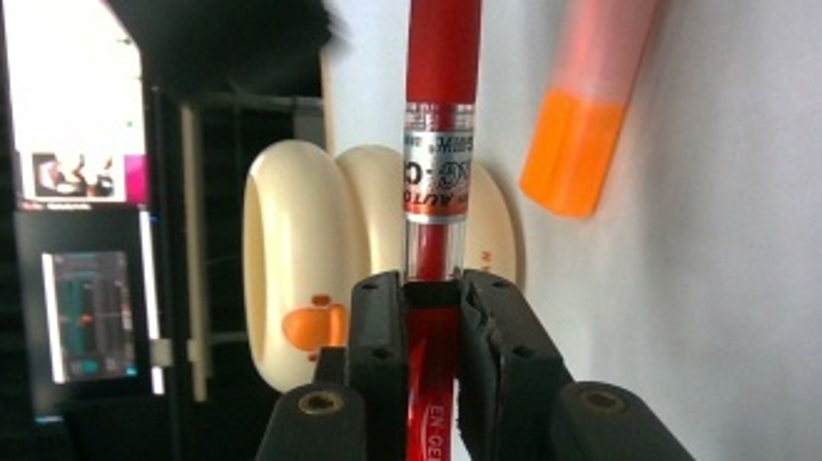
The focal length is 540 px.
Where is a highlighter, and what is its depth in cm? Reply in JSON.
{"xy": [609, 23], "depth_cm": 14.8}
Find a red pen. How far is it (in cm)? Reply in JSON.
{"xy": [434, 245], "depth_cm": 9.5}
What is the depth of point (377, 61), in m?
0.36
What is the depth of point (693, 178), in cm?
14.0
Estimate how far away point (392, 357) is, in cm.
7.5
